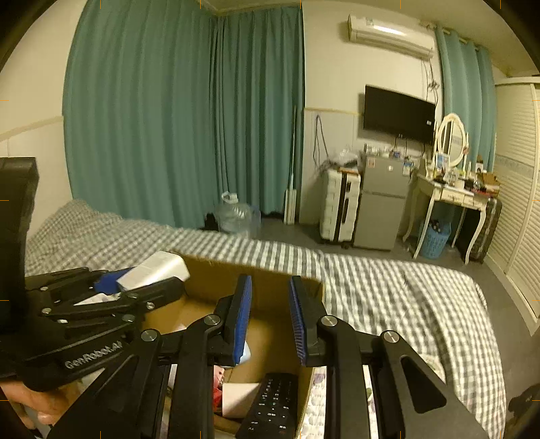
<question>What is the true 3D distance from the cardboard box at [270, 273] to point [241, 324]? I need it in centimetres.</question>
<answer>approx. 16.3 cm</answer>
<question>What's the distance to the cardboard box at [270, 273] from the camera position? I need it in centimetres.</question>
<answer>approx. 24.0 cm</answer>
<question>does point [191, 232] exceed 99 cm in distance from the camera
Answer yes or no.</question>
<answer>no</answer>
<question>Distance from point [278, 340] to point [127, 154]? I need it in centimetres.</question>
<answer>approx. 130.4 cm</answer>
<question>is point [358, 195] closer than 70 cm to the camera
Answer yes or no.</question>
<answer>no</answer>
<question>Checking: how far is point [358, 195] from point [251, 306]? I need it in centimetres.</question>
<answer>approx. 142.3 cm</answer>
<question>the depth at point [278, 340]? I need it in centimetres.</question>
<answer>approx. 26.0 cm</answer>
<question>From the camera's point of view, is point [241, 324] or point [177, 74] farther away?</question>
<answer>point [177, 74]</answer>
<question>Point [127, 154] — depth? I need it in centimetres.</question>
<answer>approx. 100.5 cm</answer>
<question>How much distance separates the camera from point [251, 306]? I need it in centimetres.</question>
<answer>approx. 28.8 cm</answer>
